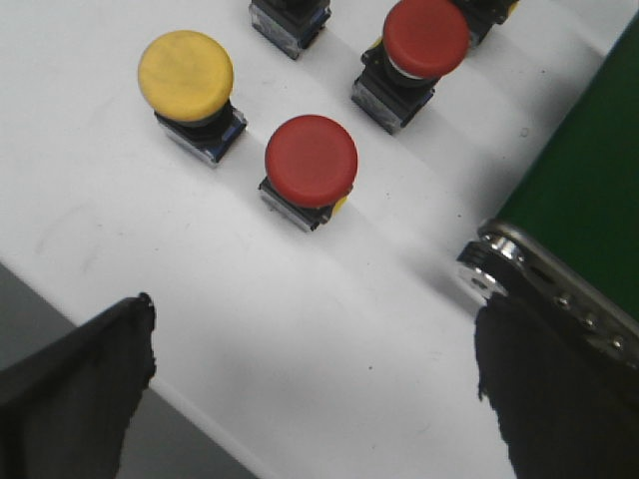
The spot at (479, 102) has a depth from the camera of 29.2 centimetres.
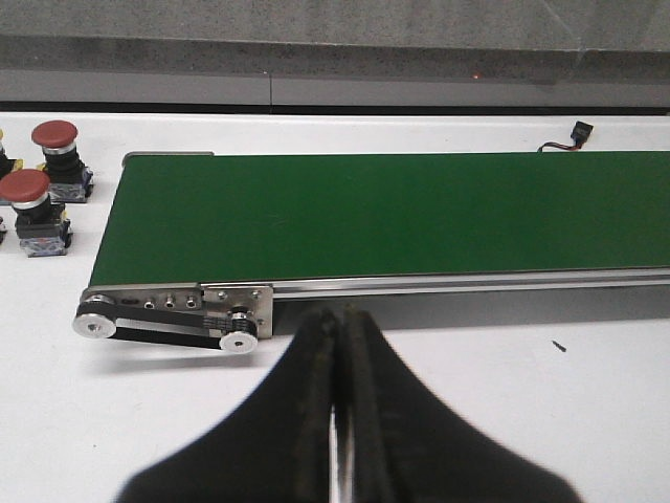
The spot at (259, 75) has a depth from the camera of 61.9 centimetres.
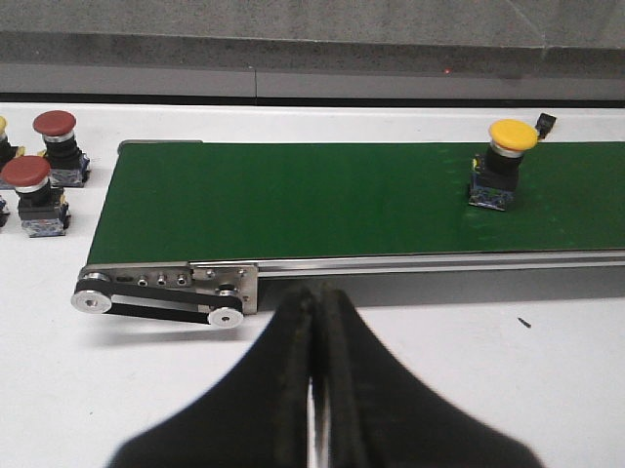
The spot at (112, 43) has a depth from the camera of 57.5 centimetres.
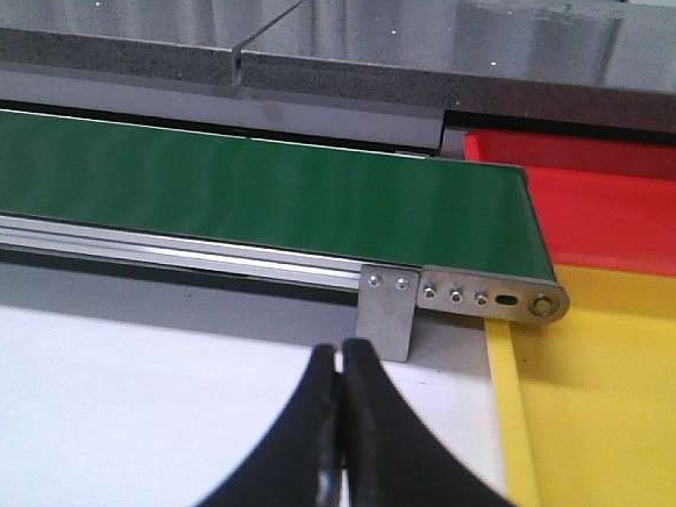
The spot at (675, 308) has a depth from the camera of 38.9 centimetres.
